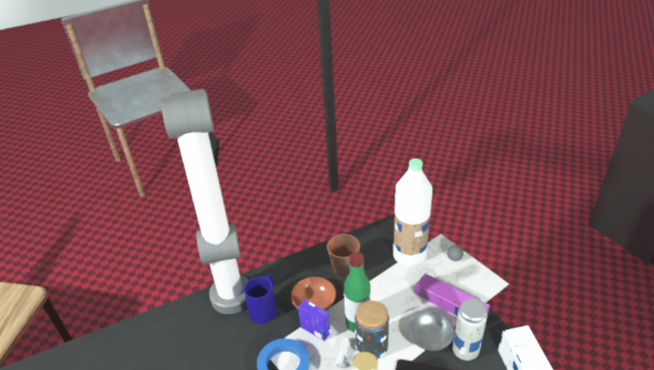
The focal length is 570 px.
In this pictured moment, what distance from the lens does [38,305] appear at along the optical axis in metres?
1.952

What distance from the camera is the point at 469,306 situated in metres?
1.193

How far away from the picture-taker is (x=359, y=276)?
122.9 cm

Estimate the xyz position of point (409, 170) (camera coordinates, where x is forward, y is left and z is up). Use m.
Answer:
(1.328, -0.194, 0.033)

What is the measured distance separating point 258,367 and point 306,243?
1.483 metres

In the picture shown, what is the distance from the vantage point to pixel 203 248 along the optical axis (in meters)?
1.274

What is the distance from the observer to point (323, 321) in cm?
127.9

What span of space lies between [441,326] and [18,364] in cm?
97.7

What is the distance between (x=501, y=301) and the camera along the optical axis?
2.408 metres

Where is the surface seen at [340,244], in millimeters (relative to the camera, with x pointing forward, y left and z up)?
(1486, -35, -157)

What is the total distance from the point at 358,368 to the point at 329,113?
5.668ft

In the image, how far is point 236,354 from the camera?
1316mm

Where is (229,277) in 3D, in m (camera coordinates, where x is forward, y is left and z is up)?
(1.351, 0.229, -0.218)

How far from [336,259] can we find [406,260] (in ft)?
0.628

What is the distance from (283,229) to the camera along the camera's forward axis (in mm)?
2815

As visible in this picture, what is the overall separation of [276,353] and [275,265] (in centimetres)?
27.4

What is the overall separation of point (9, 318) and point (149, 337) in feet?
2.704

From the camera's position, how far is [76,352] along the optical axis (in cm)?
134.6
